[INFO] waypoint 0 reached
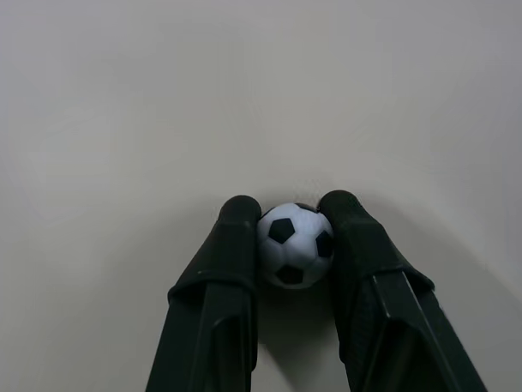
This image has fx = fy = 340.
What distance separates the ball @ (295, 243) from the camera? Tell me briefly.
It's 0.076m away.

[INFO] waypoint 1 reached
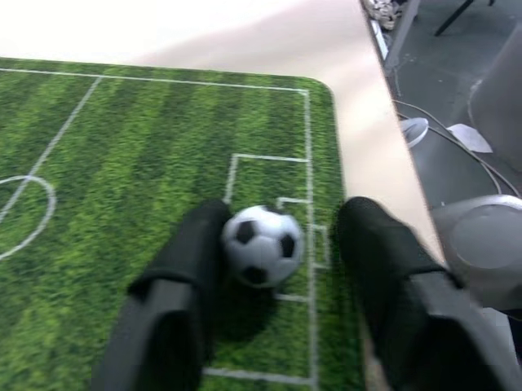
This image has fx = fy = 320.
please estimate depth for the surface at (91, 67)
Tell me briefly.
Close to 0.178m.

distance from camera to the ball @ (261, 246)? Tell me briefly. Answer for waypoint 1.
Estimated at 0.086m.

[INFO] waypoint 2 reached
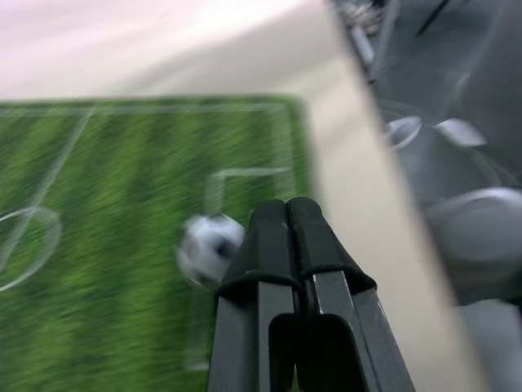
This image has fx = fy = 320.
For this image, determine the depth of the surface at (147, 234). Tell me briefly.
Roughly 0.128m from the viewpoint.

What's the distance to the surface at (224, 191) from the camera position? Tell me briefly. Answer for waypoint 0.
Somewhere near 0.107m.

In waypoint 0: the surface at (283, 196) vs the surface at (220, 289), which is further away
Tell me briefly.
I'd go with the surface at (283, 196).

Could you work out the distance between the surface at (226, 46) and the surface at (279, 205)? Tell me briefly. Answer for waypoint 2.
Around 0.180m, point to point.

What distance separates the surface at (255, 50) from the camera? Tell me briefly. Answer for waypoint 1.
Looks like 0.193m.

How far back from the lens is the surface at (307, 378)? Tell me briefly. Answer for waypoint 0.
0.079m or so.

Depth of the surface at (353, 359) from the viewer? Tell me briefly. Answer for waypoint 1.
Looks like 0.081m.

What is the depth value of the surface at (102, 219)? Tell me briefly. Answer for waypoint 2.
It's 0.135m away.

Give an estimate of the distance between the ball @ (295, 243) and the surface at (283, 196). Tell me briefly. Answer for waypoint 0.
~0.031m

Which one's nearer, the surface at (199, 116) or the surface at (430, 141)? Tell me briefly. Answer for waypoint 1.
Pretty sure it's the surface at (199, 116).

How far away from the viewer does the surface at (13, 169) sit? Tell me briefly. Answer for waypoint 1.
It's 0.128m away.

